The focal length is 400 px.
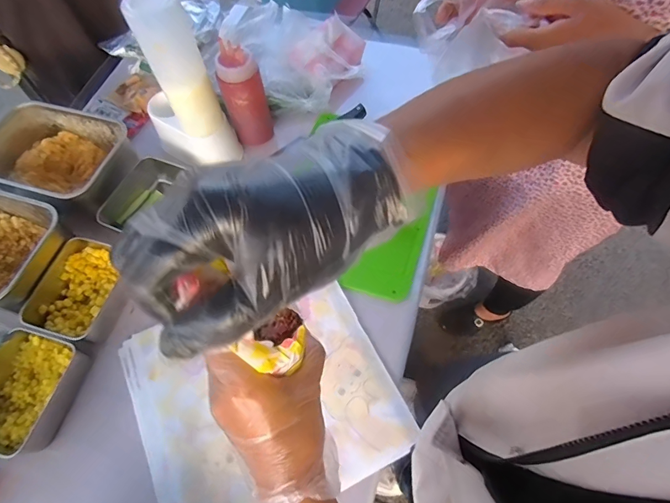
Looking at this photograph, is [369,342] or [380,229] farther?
[369,342]

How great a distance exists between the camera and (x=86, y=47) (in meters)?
0.865

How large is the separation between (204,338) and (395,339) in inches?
17.25

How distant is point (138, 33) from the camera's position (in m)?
0.489

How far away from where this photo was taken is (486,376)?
332 mm

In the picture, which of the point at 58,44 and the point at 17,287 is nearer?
the point at 17,287

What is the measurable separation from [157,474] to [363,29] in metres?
1.617

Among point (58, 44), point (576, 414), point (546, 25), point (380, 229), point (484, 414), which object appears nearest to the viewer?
point (380, 229)

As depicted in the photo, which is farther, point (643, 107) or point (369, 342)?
point (369, 342)

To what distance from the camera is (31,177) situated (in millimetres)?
664

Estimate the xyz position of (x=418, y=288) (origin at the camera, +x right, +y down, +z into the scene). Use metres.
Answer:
(0.123, 0.055, 0.594)

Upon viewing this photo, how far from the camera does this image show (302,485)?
26.2 cm

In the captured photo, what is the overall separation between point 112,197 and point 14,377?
282 millimetres

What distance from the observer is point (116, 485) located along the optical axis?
0.505 m

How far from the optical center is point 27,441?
0.494 meters

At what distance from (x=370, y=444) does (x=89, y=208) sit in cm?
53.3

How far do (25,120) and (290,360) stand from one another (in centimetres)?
66.2

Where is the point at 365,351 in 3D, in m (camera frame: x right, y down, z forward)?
(0.041, 0.134, 0.548)

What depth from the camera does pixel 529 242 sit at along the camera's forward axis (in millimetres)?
832

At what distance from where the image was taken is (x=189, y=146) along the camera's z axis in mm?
663

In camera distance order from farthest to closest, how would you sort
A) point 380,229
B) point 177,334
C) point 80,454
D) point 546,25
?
1. point 80,454
2. point 546,25
3. point 380,229
4. point 177,334

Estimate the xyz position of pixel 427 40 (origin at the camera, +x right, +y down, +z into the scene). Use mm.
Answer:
(134, -305, 580)

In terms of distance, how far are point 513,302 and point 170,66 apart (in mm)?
1152
